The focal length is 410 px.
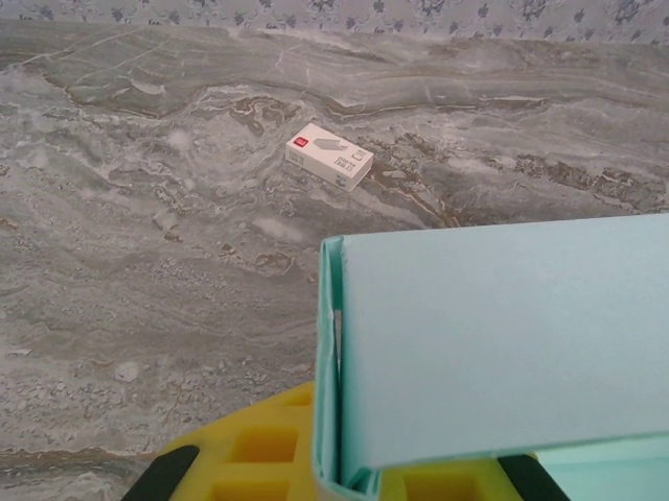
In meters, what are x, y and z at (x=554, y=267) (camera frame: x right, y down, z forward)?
(0.033, 0.003, 0.062)

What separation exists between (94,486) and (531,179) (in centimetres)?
32.6

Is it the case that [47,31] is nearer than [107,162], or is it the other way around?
[107,162]

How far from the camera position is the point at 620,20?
1.536 feet

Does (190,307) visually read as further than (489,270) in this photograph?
Yes

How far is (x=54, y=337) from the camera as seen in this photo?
0.205m

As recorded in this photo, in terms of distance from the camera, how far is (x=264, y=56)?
37.2cm

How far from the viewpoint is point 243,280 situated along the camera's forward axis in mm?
236

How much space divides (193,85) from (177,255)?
0.565ft

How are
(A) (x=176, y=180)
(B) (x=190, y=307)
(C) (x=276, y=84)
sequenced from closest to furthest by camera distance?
(B) (x=190, y=307), (A) (x=176, y=180), (C) (x=276, y=84)

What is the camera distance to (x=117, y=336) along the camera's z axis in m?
0.209

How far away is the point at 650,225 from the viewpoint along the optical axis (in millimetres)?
69

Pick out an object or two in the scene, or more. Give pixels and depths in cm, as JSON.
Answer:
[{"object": "card panel", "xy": [503, 335], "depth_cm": 5.4}, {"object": "tag", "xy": [330, 156], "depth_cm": 28.0}]

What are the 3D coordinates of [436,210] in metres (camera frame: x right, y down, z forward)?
(0.067, -0.028, 0.282)

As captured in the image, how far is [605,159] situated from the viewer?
1.098 ft

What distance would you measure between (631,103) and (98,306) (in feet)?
1.560

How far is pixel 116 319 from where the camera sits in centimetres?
21.4

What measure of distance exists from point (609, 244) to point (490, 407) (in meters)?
0.038
